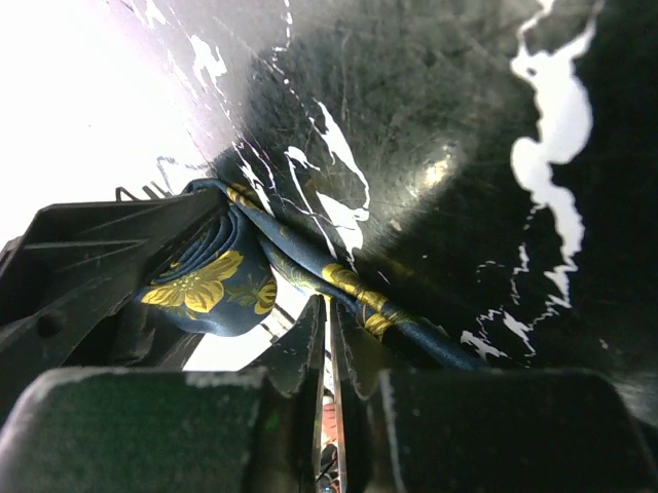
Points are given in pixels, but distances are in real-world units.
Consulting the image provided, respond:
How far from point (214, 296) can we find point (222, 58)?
3.90 inches

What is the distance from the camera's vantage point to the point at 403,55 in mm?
46

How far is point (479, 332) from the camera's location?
0.276 ft

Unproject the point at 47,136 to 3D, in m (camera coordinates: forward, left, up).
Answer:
(0.668, 0.479, 0.193)

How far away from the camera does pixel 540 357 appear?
0.07 meters

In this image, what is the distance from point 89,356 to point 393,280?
147 mm

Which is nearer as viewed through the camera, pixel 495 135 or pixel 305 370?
pixel 495 135

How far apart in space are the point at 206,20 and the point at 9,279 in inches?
5.24

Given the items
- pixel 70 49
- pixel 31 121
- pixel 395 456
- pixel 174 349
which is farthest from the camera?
pixel 31 121

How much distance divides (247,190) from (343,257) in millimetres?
53

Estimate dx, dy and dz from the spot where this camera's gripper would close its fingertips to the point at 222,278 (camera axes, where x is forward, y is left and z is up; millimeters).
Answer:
(11, 42, 8)

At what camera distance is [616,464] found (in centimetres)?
3.0

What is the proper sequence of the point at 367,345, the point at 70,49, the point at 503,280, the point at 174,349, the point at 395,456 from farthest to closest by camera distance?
the point at 70,49, the point at 174,349, the point at 367,345, the point at 503,280, the point at 395,456

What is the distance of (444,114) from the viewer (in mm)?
48

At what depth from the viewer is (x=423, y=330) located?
0.10 meters

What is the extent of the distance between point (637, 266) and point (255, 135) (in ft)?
0.28

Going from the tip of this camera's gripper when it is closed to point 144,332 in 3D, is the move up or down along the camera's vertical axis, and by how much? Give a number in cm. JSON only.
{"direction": "down", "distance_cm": 1.9}

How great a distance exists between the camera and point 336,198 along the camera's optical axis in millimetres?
91

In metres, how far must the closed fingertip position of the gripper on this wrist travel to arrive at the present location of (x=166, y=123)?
0.11

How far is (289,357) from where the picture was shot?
3.43 inches

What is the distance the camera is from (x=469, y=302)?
7.8 cm

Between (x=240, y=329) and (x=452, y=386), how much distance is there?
15.0 centimetres

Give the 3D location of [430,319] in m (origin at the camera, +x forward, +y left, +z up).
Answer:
(0.102, -0.025, -0.018)

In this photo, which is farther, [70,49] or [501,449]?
[70,49]

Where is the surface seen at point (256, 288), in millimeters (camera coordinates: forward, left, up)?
(171, 32, -16)

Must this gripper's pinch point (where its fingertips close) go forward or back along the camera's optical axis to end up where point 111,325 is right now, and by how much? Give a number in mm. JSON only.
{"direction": "forward", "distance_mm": 40}

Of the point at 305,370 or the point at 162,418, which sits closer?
the point at 162,418
